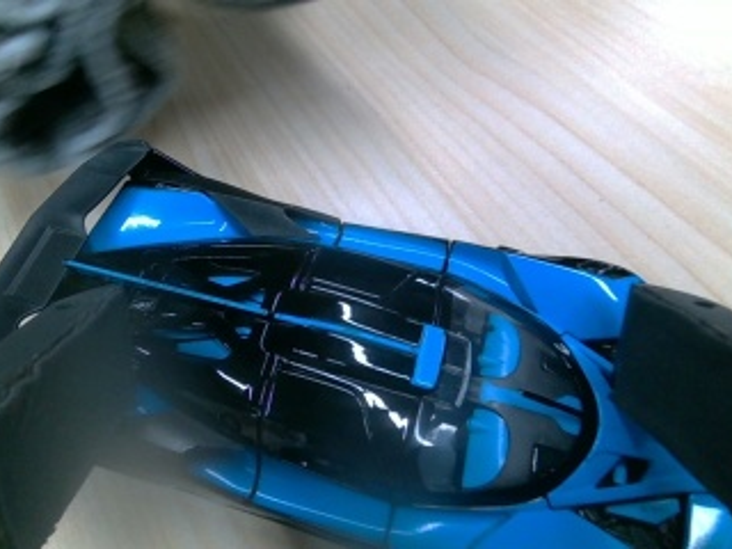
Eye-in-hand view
The z-distance from the camera to the spot at <579, 163> is 6.0 in.
The depth of the spot at <710, 250> is 5.4 in.
The camera is separated from the spot at <321, 65> by 6.9 in.
The range from the camera to the spot at <650, 241> is 5.5 in.
